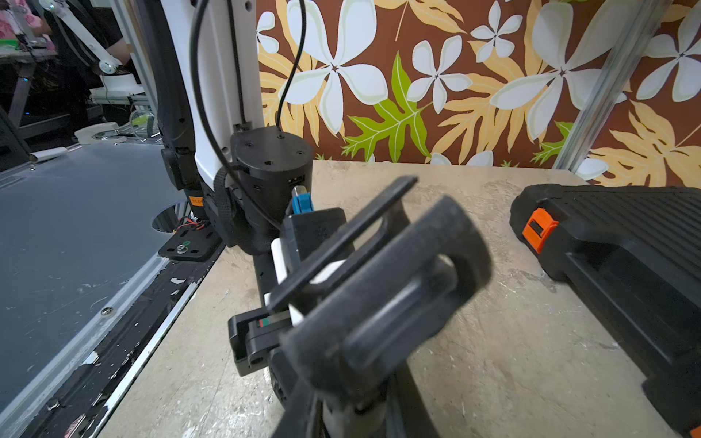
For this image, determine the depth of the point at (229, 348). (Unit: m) 0.254
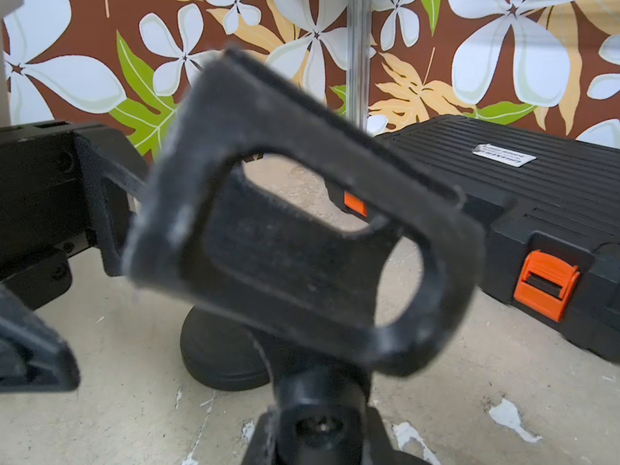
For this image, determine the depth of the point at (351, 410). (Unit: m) 0.066
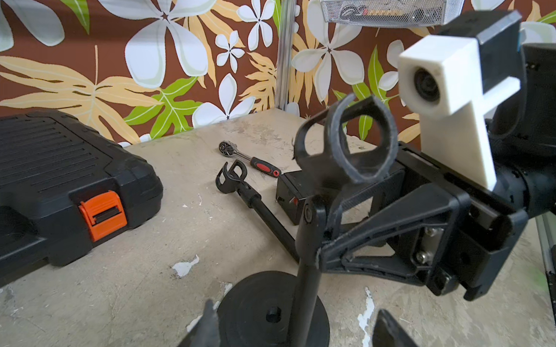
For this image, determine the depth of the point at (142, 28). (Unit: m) 0.521
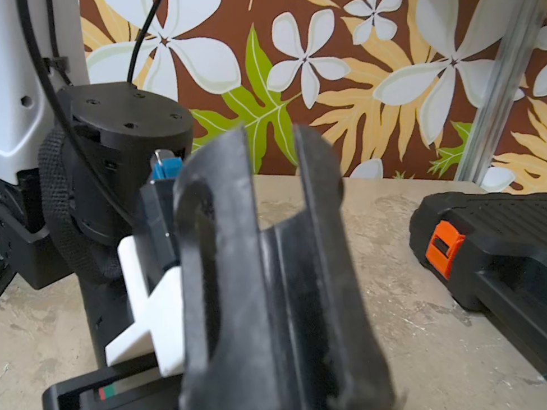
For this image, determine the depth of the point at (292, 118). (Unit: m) 0.701
